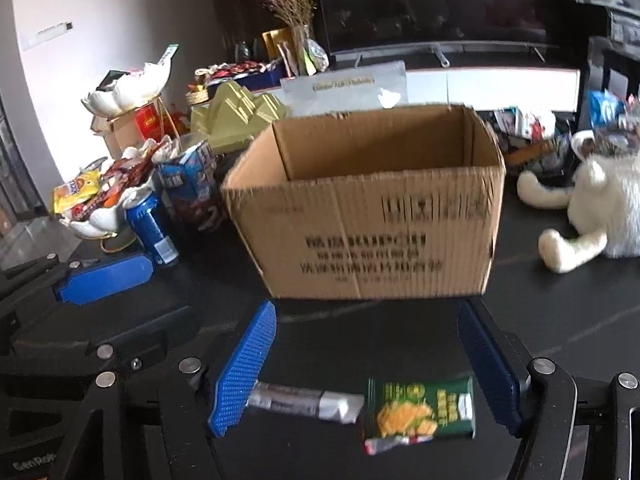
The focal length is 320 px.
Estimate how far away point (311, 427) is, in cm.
22.2
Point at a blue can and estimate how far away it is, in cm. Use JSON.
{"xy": [151, 228], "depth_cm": 36.9}
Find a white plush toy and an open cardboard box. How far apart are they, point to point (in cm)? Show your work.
White plush toy: pixel (630, 210), depth ≈ 26.6 cm
Open cardboard box: pixel (378, 231), depth ≈ 26.0 cm
Difference in the image plane ≈ 28.8 cm
Depth difference = 26.6 − 26.0 = 0.6 cm
Total distance = √(difference in the image plane² + depth difference²) = √(28.8² + 0.6²) = 28.8 cm
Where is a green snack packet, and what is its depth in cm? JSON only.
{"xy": [422, 412], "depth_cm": 20.8}
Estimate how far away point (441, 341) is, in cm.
27.6
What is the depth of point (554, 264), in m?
0.301
